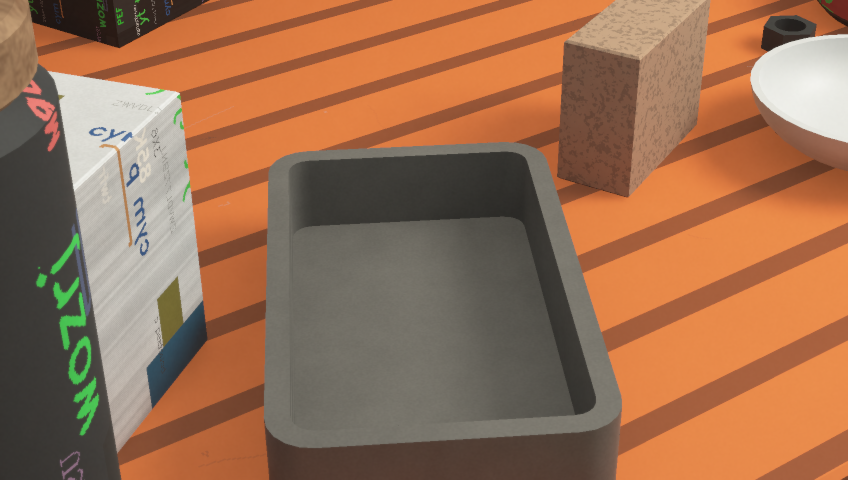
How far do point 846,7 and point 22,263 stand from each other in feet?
1.428

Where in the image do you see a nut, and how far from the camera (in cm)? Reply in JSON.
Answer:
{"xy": [786, 31], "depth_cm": 57.7}

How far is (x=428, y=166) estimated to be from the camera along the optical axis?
1.505 feet

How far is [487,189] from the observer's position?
465mm

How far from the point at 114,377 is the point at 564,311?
0.406 feet

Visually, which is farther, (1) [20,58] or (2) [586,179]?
(2) [586,179]

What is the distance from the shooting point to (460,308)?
42.7 cm

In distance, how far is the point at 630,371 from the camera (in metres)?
0.406

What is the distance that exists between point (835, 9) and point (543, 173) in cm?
22.3

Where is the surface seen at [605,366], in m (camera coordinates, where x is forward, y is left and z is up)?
(0.363, -0.047, -0.032)

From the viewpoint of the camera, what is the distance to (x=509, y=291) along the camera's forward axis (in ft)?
1.426

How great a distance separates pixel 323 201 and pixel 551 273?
0.088m

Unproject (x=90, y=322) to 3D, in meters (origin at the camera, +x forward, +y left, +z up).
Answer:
(0.285, 0.067, -0.017)

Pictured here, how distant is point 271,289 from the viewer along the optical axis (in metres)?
0.393

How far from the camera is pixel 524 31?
1.978 feet

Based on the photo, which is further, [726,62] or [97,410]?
[726,62]

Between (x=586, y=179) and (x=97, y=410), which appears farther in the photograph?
(x=586, y=179)

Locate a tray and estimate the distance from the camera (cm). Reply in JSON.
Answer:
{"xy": [430, 321], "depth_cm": 42.2}

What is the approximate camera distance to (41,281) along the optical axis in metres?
0.262
